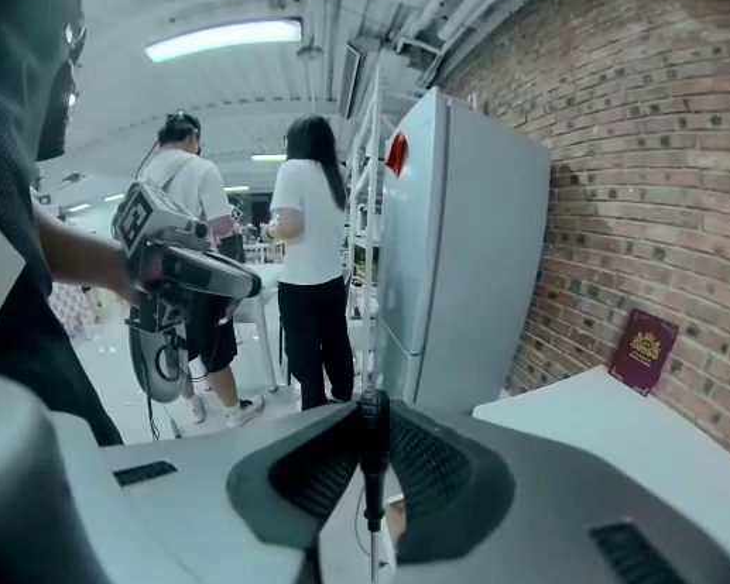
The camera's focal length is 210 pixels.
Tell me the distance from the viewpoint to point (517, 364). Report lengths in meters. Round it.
Maybe 0.86 m.
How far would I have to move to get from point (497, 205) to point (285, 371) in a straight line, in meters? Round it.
They're about 1.69 m apart.
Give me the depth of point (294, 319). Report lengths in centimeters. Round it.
About 92 cm.
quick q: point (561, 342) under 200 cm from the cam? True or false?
True.
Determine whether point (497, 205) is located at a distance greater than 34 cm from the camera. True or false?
True.
